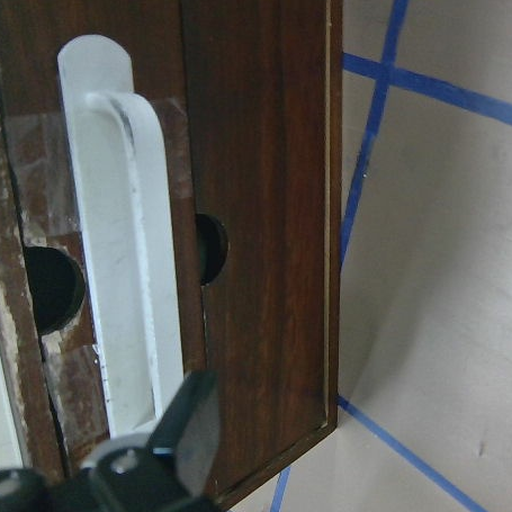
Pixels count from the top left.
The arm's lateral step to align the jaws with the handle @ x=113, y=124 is 4.0 in left.
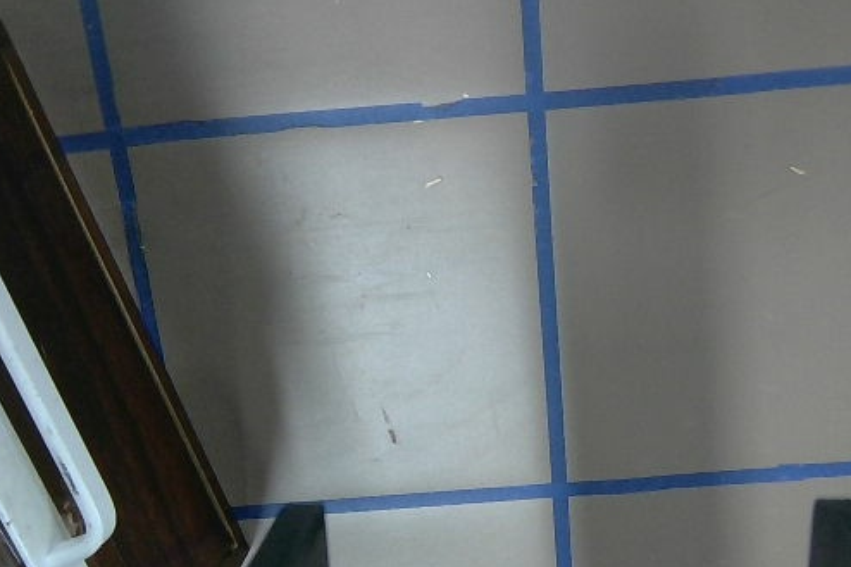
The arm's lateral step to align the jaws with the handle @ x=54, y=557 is 7.9 in left.
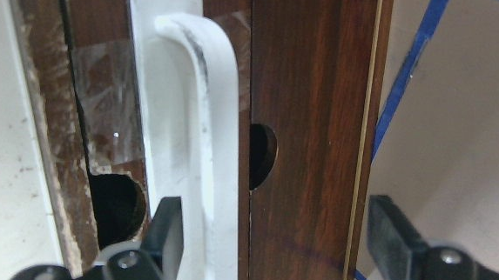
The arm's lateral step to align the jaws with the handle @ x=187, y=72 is 1.3 in left.
